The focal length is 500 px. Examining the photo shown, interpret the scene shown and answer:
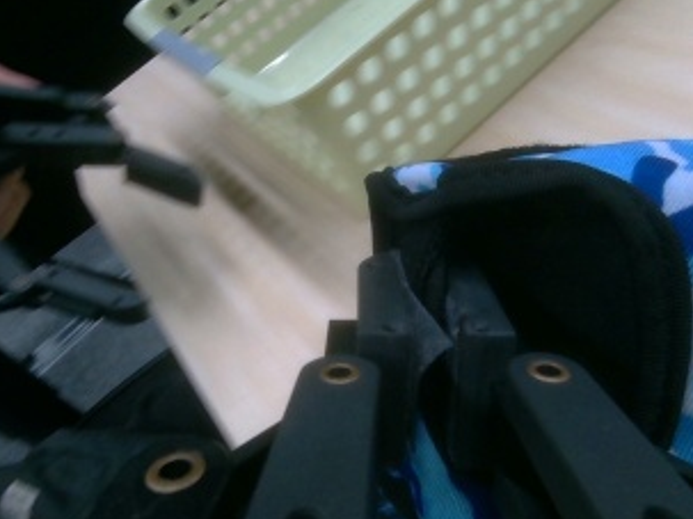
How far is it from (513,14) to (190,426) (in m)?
0.33

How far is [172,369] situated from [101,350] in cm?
92.3

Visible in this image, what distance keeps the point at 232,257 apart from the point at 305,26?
205 mm

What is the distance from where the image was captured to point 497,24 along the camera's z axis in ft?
0.72

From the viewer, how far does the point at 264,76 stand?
1.212ft

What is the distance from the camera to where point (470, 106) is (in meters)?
0.24

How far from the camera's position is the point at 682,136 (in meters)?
0.20

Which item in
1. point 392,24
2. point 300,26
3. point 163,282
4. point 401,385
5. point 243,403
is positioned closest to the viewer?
point 401,385

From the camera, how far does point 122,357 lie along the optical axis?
118.9cm

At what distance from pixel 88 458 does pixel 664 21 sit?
42.1 cm

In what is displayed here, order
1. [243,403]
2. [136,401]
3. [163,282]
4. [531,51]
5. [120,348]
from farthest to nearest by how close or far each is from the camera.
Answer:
[120,348] → [136,401] → [163,282] → [531,51] → [243,403]

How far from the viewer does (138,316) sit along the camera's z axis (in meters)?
0.22

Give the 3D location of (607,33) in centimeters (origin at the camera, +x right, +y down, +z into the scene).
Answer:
(13.7, -11.9, 25.4)

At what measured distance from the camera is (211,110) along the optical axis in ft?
1.23

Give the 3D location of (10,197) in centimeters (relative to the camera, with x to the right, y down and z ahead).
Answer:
(-16.8, -3.1, 25.4)

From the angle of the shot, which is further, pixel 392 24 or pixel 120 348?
pixel 120 348

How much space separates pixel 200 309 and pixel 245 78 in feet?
0.40

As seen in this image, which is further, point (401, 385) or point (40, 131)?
point (40, 131)

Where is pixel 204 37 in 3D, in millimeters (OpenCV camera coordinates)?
(-97, -152, 342)

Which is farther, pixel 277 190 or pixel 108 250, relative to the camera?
pixel 108 250

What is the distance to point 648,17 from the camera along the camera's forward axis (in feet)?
0.81

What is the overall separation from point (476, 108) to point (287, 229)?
116 mm

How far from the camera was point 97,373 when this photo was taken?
1191 mm
